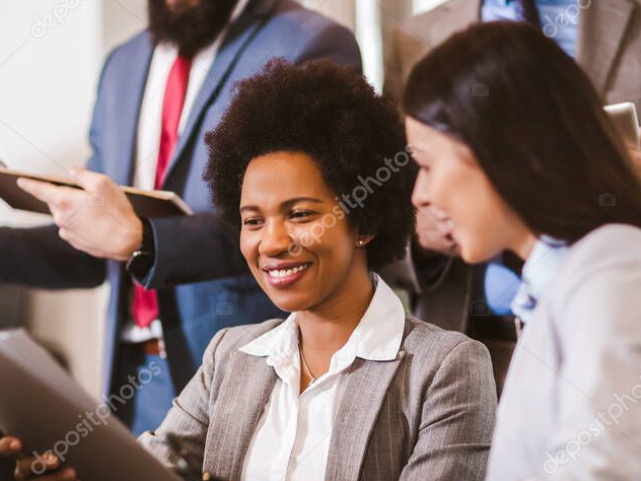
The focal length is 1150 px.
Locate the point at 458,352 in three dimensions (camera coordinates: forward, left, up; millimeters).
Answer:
(1687, -203, -164)

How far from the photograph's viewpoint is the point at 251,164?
1.91 meters

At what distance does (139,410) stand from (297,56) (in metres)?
0.81

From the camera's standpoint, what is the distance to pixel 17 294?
411 cm

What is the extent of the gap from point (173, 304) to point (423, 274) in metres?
0.52

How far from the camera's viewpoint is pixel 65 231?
2.21 m

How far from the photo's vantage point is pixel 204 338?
7.69ft

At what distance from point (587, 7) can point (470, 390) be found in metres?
0.98

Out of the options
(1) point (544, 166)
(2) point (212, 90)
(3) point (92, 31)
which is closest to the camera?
(1) point (544, 166)

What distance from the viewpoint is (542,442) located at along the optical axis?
1.23 metres

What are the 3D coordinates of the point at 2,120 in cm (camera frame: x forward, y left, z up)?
(421, 117, 44)

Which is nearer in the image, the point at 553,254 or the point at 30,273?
the point at 553,254

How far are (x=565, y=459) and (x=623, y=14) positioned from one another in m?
1.35

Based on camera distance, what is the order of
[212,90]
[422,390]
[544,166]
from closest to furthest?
[544,166], [422,390], [212,90]

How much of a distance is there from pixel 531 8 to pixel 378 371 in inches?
37.4

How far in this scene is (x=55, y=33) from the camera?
164 inches

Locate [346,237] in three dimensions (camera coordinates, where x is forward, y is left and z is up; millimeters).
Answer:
(1867, -42, 4)

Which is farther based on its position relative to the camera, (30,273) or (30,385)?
(30,273)

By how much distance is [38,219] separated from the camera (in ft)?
13.6

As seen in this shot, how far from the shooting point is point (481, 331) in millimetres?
2261

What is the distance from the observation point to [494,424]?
1669 mm

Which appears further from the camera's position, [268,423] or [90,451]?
[268,423]

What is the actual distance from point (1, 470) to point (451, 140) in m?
3.07
